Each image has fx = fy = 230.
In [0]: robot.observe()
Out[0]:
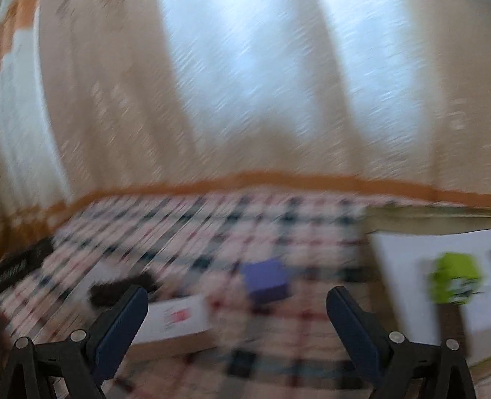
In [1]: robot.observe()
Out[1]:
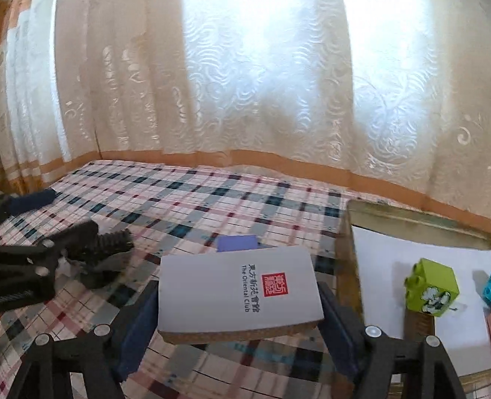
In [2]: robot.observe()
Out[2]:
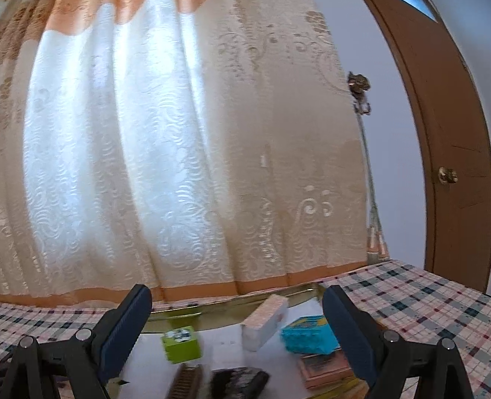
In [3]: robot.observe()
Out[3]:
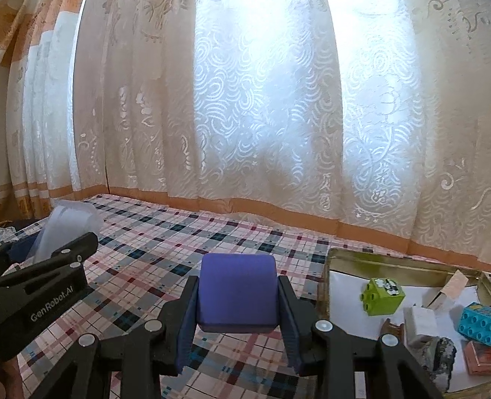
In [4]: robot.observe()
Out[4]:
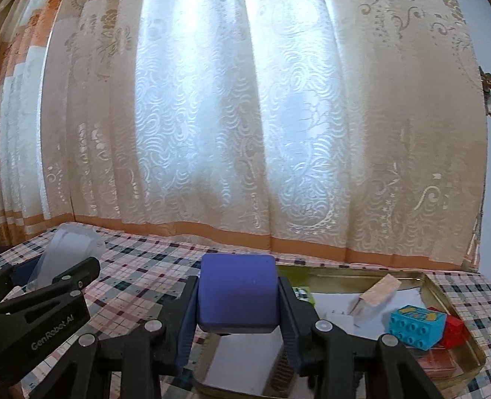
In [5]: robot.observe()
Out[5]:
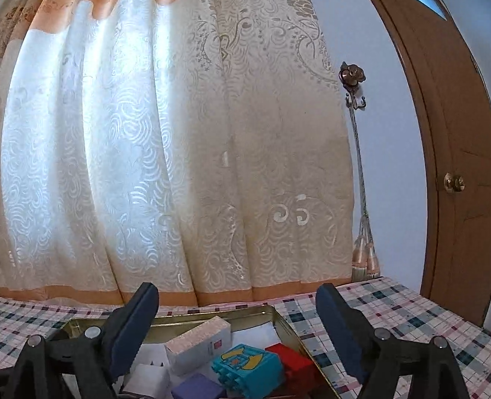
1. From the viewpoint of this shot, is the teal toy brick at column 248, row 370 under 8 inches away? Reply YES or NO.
YES
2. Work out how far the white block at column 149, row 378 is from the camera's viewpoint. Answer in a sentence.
Seen from the camera, the white block at column 149, row 378 lies at a depth of 6.3 inches.
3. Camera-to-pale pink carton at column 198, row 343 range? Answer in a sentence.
The z-distance from the camera to the pale pink carton at column 198, row 343 is 7.9 inches.
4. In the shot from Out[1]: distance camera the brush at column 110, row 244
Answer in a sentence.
The estimated depth of the brush at column 110, row 244 from the camera is 7.1 inches.
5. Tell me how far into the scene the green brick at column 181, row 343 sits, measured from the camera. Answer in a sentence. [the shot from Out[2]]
The z-distance from the camera to the green brick at column 181, row 343 is 8.5 inches.
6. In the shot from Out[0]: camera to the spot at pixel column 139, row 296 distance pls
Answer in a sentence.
The camera sees the spot at pixel column 139, row 296 at a depth of 3.5 inches.
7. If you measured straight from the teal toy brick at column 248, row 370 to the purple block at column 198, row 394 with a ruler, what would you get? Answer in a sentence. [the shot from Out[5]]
The direct distance between the teal toy brick at column 248, row 370 and the purple block at column 198, row 394 works out to 2.3 inches.
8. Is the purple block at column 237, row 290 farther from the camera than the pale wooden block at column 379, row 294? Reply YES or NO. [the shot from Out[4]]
NO
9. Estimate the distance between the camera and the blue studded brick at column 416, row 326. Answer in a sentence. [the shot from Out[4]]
The range from the camera to the blue studded brick at column 416, row 326 is 6.4 inches.
